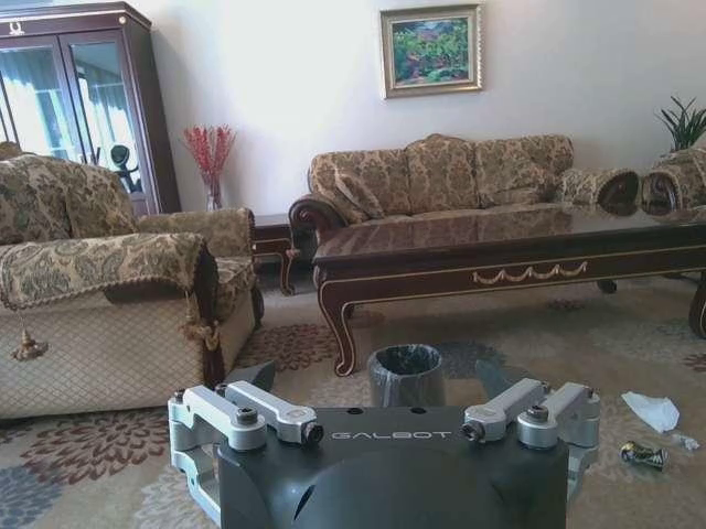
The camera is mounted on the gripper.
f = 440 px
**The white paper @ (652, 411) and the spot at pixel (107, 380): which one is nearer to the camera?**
white paper @ (652, 411)

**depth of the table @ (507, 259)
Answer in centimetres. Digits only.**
169

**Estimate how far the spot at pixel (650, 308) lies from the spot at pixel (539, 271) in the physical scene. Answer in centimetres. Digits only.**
94

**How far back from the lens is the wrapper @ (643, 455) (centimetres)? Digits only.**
111

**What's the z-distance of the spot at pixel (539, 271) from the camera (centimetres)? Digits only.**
170

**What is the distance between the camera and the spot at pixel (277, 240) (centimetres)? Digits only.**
291

